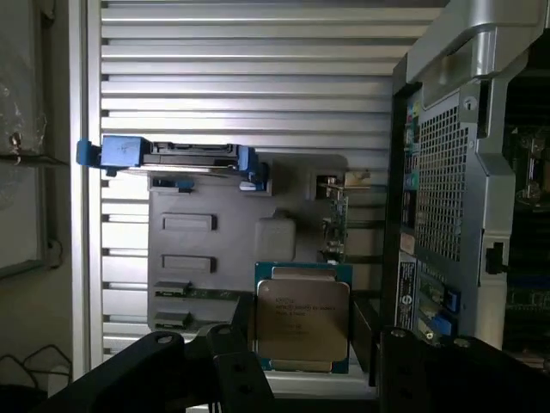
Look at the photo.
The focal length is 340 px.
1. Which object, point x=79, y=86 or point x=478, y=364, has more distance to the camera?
point x=79, y=86
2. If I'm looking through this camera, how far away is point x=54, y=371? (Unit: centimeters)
127
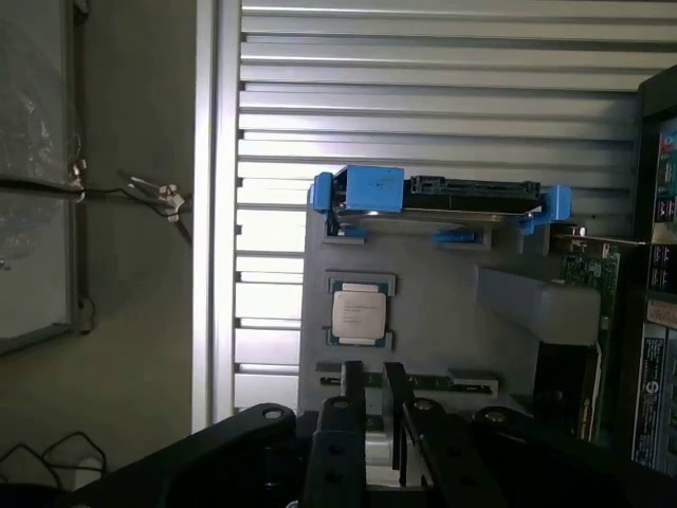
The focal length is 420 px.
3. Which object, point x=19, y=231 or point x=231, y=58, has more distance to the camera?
point x=19, y=231
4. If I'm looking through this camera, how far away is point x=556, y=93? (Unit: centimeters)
34
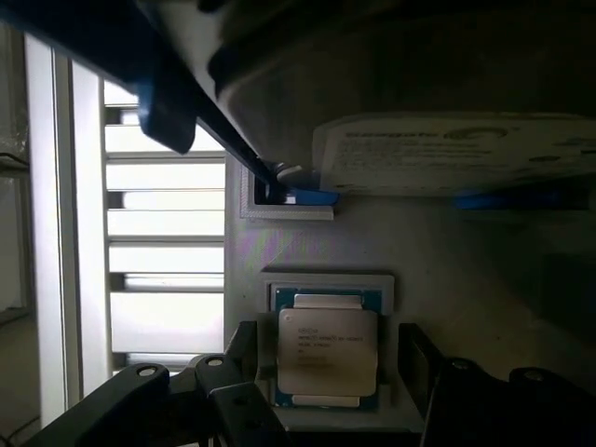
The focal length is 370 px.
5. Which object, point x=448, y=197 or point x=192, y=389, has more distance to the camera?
point x=448, y=197
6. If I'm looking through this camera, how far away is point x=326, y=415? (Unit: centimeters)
17
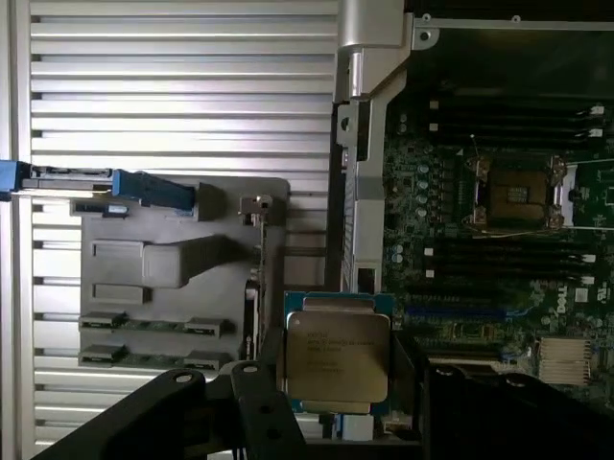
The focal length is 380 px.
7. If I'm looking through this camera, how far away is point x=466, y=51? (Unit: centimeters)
25
